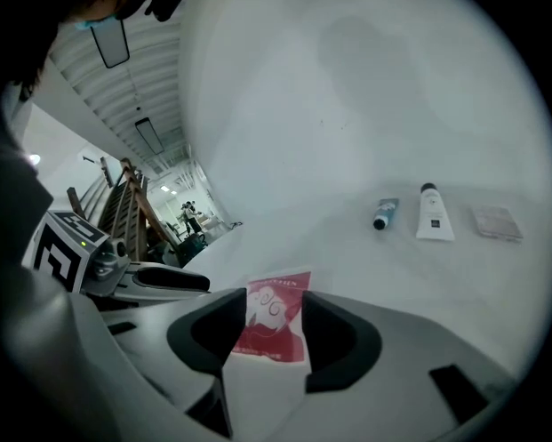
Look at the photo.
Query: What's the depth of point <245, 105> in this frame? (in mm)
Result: 485mm
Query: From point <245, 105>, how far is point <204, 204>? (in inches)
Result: 127.7in
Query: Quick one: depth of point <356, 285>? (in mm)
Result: 124mm
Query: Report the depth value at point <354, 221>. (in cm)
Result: 22.0cm
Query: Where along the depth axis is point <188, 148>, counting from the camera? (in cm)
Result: 225.9cm
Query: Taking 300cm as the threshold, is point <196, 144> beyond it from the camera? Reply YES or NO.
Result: NO
